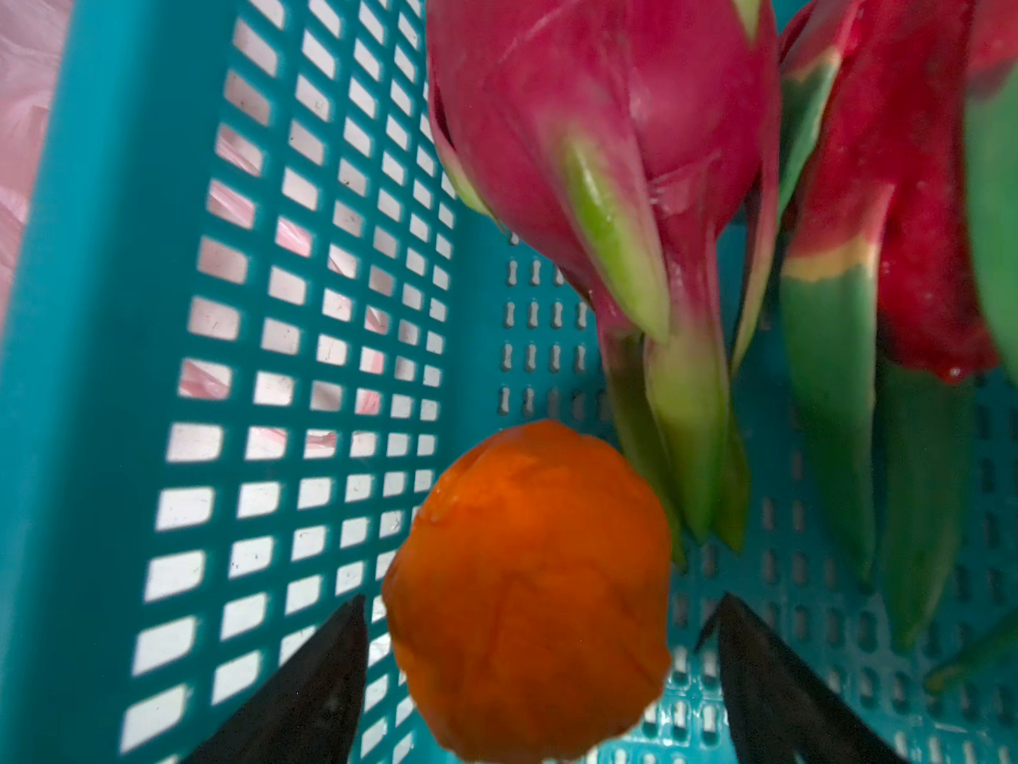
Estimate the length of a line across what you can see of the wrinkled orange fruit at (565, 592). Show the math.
Physical size ≈ 5.9 cm
Endpoints: (382, 592), (667, 592)
Size in pixels = 667 - 382 = 285 px
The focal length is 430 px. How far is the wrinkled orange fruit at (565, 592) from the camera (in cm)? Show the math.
Depth = focal length * physical size / size in pixels = 430 * 5.9 / 285 = 8.9 cm
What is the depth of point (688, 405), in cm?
11.0
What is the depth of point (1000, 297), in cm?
7.9
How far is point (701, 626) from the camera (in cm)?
13.8
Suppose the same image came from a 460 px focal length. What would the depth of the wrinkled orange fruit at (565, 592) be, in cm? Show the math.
Depth = focal length * physical size / size in pixels = 460 * 5.9 / 285 = 9.5 cm
